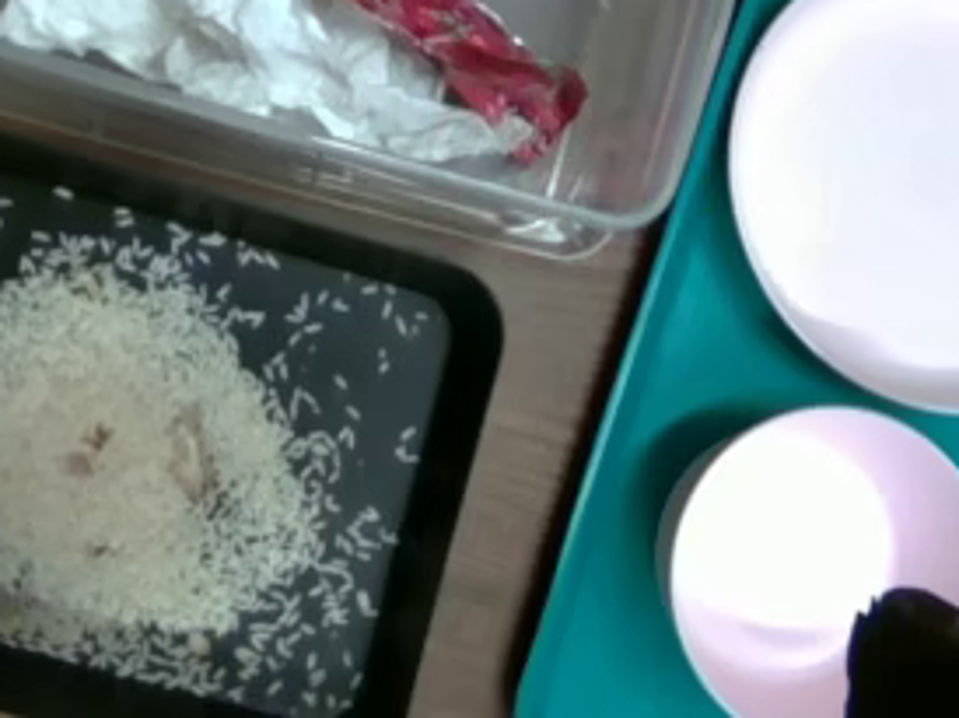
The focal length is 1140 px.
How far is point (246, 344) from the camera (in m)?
0.43
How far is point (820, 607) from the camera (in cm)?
44.3
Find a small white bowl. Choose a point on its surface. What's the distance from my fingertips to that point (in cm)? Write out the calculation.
Where the fingertips would meet: pixel (303, 633), depth: about 9.5 cm
Small white bowl: pixel (820, 513), depth: about 44.6 cm
Ahead = object depth - fingertip depth = 44.6 - 9.5 = 35.1 cm
Right of the fingertips: about 20.0 cm
Down from the fingertips: about 7.7 cm
Straight-line distance = sqrt(ahead^2 + right^2 + down^2) = sqrt(35.1^2 + 20.0^2 + 7.7^2) = 41.1 cm
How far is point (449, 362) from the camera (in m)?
0.44
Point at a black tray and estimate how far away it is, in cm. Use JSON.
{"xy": [418, 373], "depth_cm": 43.7}
